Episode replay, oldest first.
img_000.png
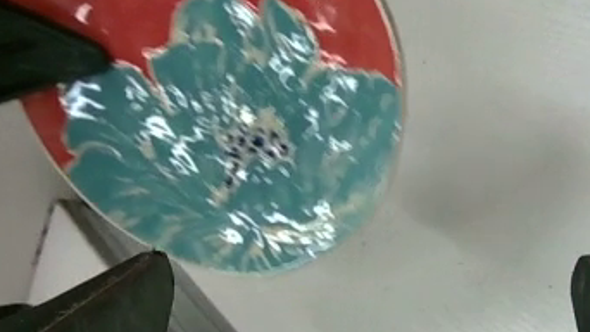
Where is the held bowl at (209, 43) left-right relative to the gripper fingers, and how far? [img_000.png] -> It comes to 74 millimeters to the left.
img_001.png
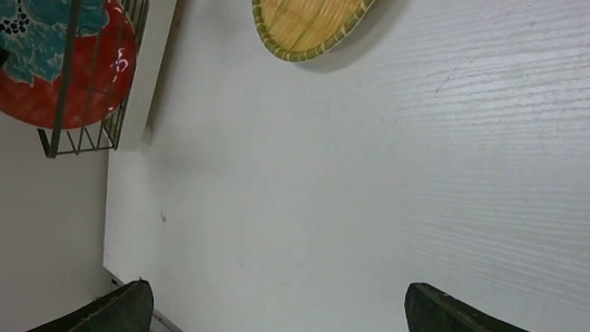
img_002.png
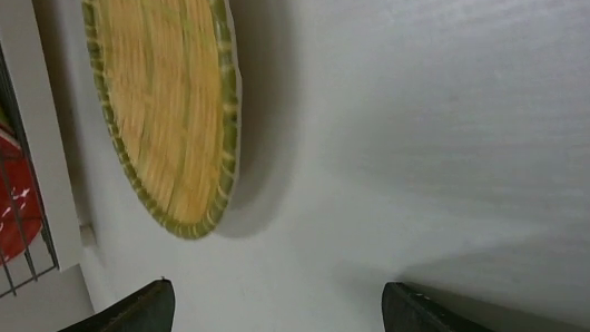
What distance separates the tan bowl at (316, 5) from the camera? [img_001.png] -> Roughly 361 millimeters.
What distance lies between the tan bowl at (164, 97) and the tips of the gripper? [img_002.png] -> It's 141 millimeters.
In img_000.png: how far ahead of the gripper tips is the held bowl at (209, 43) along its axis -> Close to 167 millimeters.
